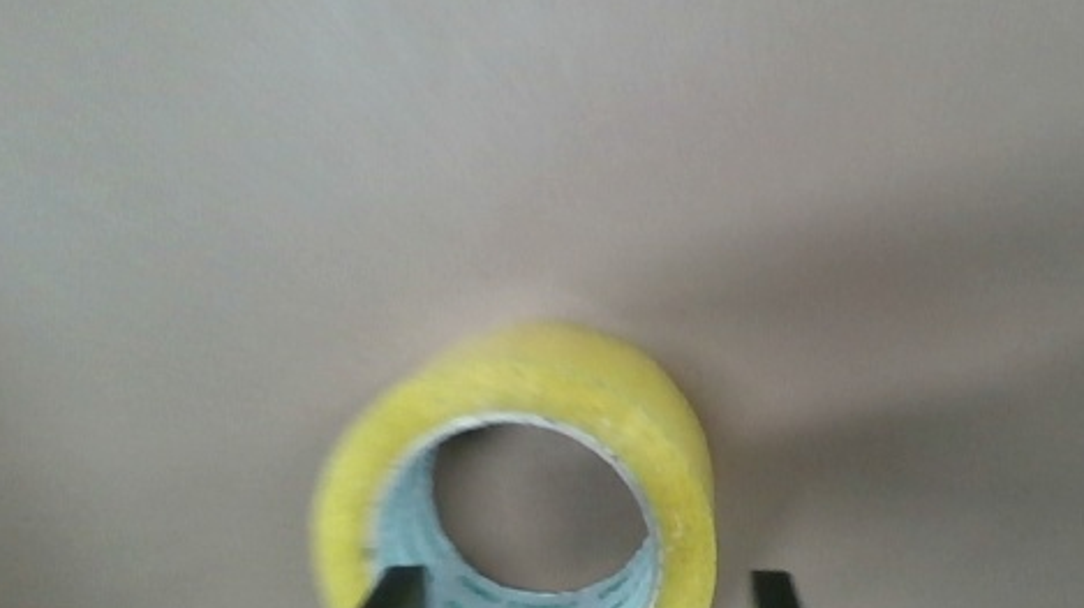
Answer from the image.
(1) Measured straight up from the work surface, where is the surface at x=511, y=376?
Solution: 6.3 centimeters
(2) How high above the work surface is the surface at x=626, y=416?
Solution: 6.5 centimeters
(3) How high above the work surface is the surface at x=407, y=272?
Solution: 0.0 centimeters
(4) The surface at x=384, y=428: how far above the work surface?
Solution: 6.2 centimeters
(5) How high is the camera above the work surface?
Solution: 27.8 centimeters
